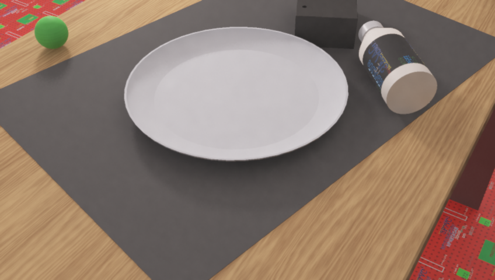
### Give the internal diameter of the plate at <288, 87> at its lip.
approx. 23.6 centimeters

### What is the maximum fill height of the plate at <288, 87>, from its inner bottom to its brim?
approx. 1.4 centimeters

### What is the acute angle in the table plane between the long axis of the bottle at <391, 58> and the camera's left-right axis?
approx. 80°

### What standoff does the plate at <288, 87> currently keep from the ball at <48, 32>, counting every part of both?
approx. 11.4 centimeters

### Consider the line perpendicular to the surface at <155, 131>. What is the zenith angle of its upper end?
approx. 22°

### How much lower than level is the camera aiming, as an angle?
approx. 42°

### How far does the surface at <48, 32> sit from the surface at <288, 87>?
approx. 29.5 centimeters

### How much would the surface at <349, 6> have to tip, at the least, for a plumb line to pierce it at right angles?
approx. 0°

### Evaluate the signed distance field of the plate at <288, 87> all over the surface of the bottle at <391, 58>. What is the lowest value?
approx. 2.6 centimeters

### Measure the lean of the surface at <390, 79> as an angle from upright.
approx. 33°

